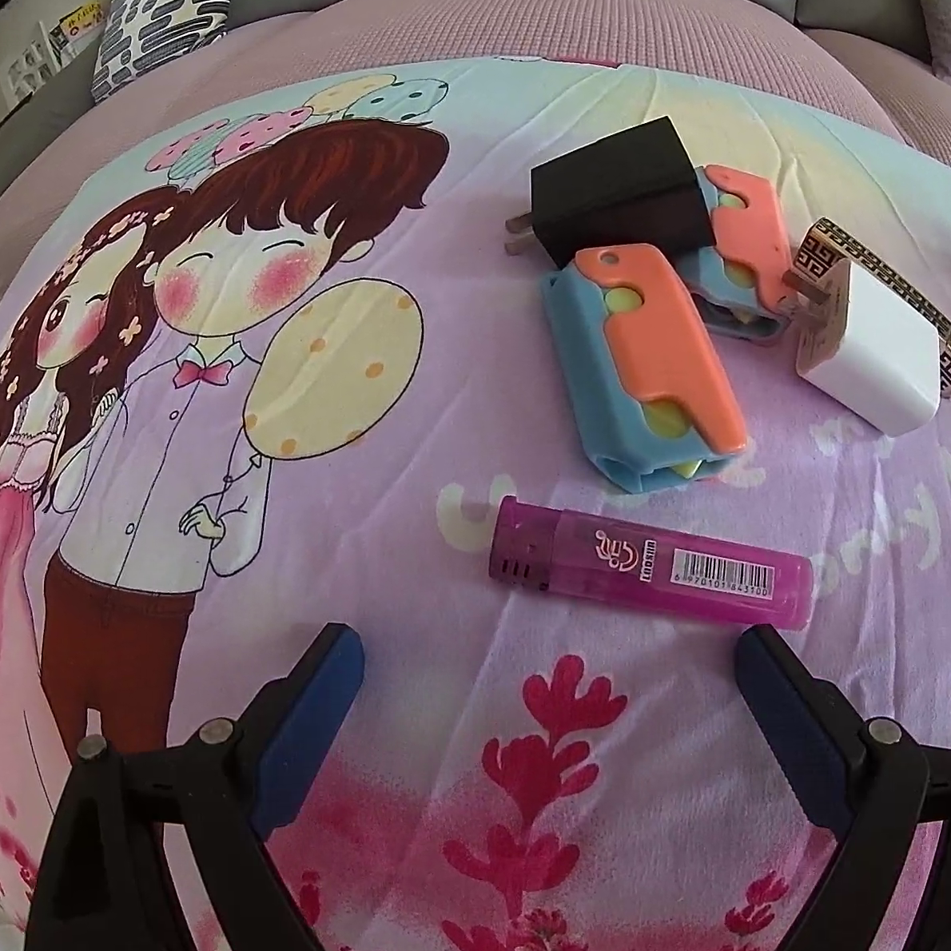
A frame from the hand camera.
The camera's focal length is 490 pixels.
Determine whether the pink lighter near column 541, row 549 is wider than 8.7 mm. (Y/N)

Y

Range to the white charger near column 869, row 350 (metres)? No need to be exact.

0.11 m

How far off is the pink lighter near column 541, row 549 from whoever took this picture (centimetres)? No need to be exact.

11 cm

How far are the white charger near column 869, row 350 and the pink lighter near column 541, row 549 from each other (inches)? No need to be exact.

4 in

